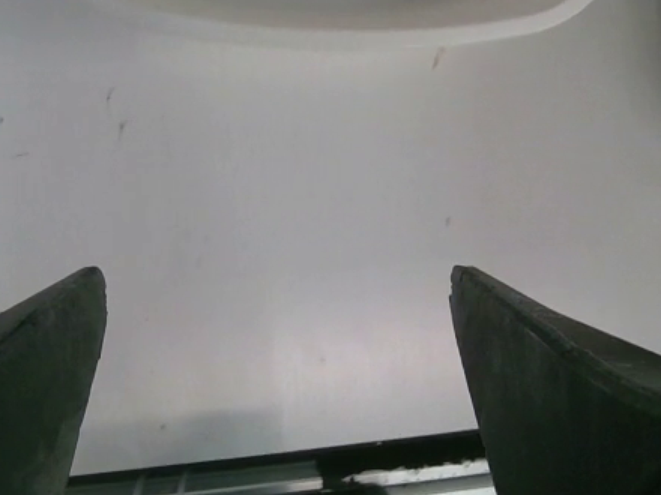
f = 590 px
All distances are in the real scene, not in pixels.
the point at (203, 117) ↔ the point at (534, 386) distance	26 centimetres
distance from camera to the point at (413, 5)	33 centimetres
far object the point at (391, 21) vs the point at (534, 386)	The point at (391, 21)
sensor-to-point at (110, 53) distance	31 centimetres
depth at the point at (203, 117)	32 centimetres
the point at (646, 59) depth	36 centimetres
